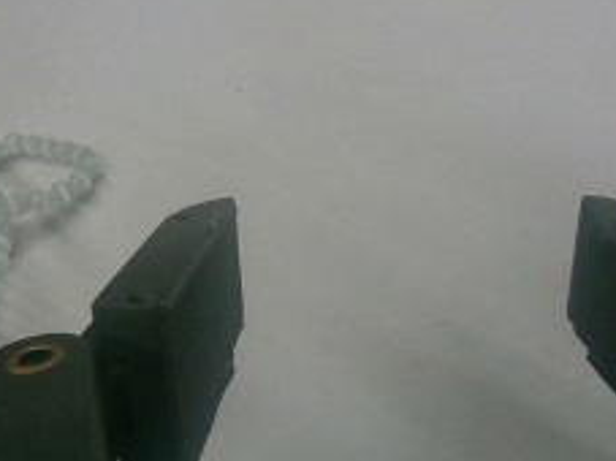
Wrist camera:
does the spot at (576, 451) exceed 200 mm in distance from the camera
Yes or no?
No
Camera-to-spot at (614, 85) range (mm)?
About 168 mm
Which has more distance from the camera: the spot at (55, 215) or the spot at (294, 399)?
The spot at (55, 215)
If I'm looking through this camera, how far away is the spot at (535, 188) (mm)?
About 152 mm
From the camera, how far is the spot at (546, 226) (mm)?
About 146 mm
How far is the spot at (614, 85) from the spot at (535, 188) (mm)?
About 47 mm
